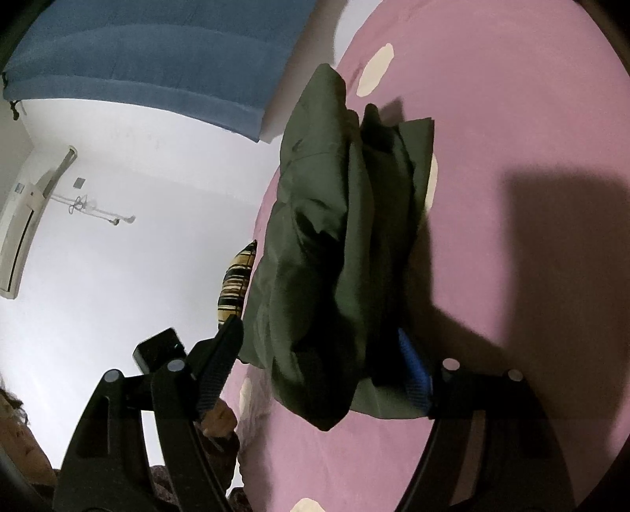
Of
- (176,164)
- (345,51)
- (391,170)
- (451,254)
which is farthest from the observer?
(176,164)

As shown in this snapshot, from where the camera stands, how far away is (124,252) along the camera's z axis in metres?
1.113

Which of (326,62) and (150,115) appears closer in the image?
(326,62)

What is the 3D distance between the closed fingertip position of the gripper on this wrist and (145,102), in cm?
95.8

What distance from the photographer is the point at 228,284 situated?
3.063 feet

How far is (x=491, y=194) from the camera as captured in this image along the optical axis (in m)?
0.100

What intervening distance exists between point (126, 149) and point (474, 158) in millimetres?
1605

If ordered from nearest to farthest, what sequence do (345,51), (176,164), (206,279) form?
(345,51) < (176,164) < (206,279)

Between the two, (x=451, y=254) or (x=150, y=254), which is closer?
(x=451, y=254)

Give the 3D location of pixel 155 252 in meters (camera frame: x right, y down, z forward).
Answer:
(-0.960, -0.021, 1.212)

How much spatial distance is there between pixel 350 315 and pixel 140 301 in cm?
145.4

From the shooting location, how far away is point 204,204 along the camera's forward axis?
4.611 ft

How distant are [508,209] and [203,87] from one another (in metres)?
0.812

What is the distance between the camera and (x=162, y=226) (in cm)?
125.6

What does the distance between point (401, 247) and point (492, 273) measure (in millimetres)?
66

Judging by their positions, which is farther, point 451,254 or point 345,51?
point 345,51

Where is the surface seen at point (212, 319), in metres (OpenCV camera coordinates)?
(-0.616, 0.368, 1.294)

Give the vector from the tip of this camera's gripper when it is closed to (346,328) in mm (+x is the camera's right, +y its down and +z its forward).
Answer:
(12, -3, -19)

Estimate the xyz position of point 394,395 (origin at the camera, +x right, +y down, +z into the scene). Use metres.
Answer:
(0.042, 0.076, 0.114)

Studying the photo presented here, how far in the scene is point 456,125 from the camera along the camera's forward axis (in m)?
0.130

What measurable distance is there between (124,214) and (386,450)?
166.2 centimetres

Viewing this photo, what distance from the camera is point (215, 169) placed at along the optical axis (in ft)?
3.655

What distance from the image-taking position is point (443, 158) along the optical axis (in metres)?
0.139

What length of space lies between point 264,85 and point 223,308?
80.7cm

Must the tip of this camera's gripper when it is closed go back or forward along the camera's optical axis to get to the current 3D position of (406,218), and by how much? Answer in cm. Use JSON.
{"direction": "forward", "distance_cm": 2.3}

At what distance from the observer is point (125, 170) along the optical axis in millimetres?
1186

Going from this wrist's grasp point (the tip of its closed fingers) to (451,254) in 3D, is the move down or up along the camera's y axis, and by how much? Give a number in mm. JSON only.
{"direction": "up", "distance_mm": 37}
